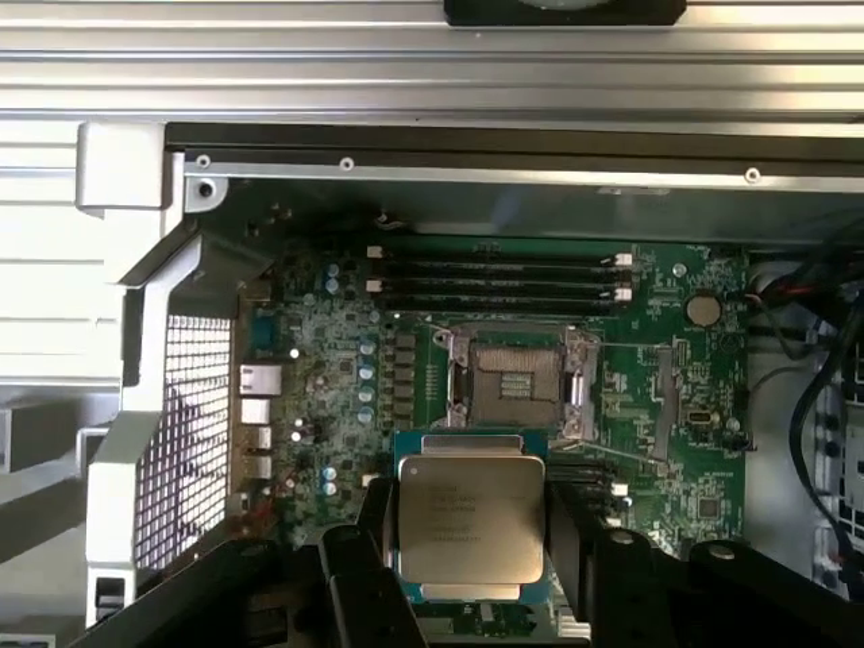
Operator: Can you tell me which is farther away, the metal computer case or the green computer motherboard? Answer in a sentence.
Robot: I think the green computer motherboard.
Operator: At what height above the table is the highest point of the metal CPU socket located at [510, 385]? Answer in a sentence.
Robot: Its top is 2.2 cm up.
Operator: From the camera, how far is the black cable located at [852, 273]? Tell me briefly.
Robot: 32.4 cm.
